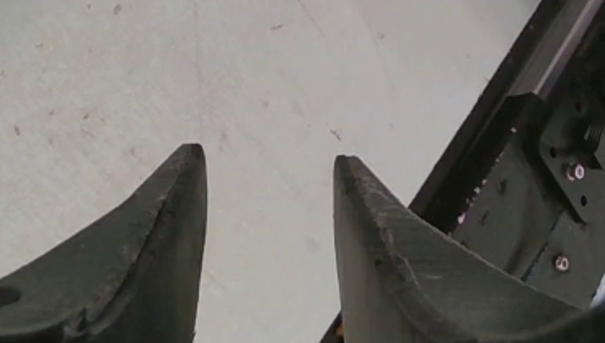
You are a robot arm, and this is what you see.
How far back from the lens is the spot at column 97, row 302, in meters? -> 0.074
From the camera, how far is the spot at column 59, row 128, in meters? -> 0.253
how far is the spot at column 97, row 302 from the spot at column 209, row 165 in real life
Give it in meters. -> 0.218
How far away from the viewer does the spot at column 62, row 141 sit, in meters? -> 0.254
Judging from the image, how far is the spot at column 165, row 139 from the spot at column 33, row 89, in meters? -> 0.056
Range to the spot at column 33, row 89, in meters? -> 0.247
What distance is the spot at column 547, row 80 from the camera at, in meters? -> 0.426
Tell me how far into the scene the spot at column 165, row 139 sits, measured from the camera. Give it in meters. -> 0.279
